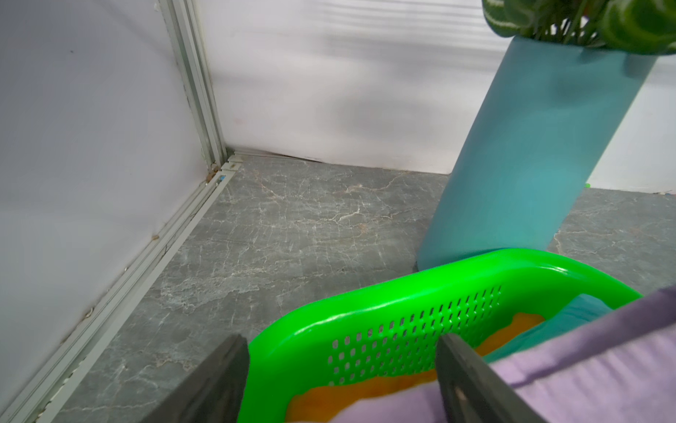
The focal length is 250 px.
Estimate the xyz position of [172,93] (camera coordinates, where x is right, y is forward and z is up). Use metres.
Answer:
(-0.245, 0.360, 0.164)

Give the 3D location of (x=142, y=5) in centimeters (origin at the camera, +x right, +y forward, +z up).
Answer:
(-24.3, 29.9, 23.9)

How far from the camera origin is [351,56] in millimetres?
376

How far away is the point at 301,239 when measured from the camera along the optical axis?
312 mm

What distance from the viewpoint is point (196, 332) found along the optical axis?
0.729 feet

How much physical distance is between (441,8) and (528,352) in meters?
0.40

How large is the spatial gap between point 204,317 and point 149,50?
0.32 m

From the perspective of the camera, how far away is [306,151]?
46.6 centimetres

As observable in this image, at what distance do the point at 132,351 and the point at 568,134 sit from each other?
35.3cm

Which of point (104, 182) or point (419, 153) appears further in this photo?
point (419, 153)

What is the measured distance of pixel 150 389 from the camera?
0.19m

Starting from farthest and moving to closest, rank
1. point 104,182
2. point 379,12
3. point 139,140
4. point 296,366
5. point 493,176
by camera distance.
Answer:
point 379,12
point 139,140
point 104,182
point 493,176
point 296,366

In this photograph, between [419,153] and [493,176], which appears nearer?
[493,176]

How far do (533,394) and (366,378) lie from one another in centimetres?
9.3

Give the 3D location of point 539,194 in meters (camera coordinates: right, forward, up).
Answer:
(0.137, 0.167, 0.011)

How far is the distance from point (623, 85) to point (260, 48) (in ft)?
1.34

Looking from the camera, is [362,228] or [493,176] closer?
[493,176]

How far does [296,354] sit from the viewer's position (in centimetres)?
13.7

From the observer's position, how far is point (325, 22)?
356mm

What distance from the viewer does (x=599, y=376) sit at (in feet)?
0.35

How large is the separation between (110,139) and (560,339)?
42.3 centimetres

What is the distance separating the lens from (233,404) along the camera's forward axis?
0.08m

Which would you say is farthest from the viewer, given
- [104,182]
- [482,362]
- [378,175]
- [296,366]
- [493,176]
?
[378,175]
